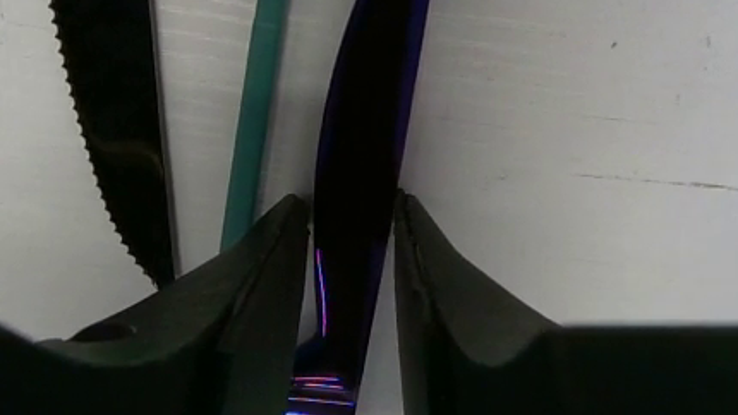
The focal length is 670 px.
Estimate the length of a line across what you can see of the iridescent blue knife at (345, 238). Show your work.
Physical size ≈ 1.6 cm
Opposite edges: (315, 233), (384, 245)
Size in pixels = √((384 - 315)² + (245 - 233)²) = 70 px
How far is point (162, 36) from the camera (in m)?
0.13
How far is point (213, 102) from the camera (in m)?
0.14
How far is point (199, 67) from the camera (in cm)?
13.4
